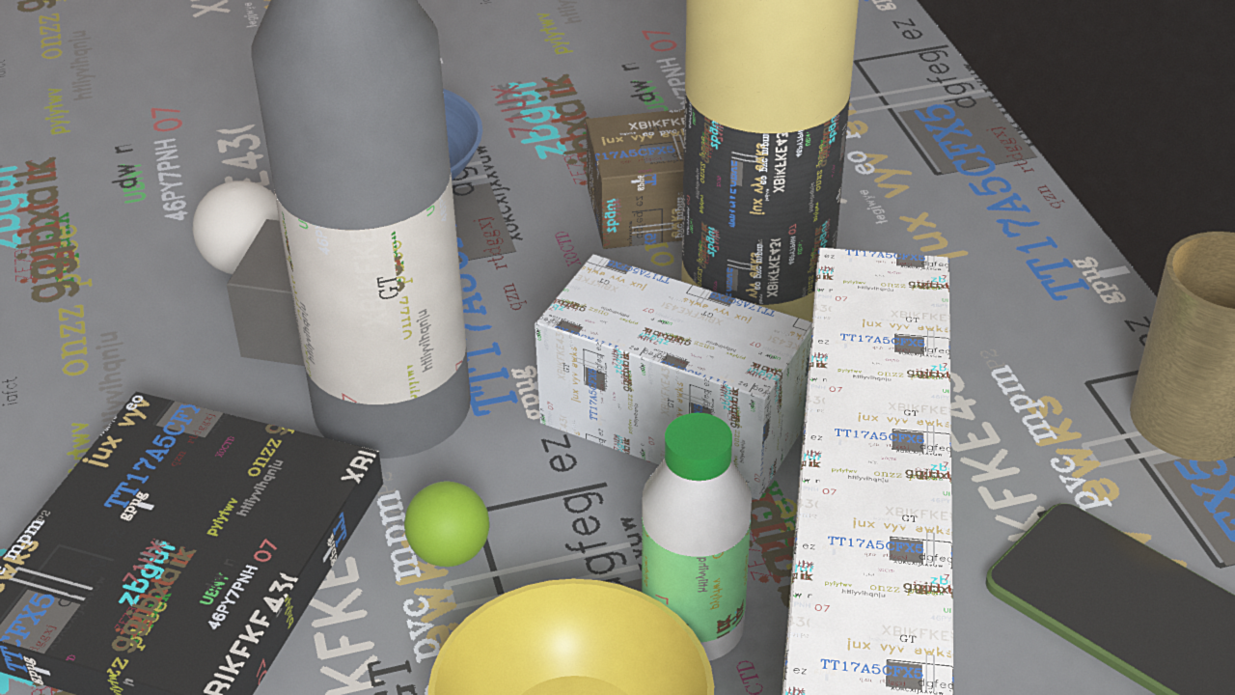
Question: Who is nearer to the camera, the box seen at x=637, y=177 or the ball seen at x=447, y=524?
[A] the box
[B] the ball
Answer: [B]

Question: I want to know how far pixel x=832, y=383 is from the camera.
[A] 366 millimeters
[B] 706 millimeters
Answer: [B]

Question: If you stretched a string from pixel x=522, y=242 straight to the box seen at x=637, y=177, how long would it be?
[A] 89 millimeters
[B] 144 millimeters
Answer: [A]

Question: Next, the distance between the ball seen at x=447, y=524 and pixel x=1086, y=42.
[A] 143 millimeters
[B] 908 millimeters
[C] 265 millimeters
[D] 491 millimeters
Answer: [B]

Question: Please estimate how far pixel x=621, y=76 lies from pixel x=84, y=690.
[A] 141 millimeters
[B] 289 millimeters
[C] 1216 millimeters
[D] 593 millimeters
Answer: [D]

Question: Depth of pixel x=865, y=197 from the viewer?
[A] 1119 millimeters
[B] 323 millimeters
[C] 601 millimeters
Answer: [A]

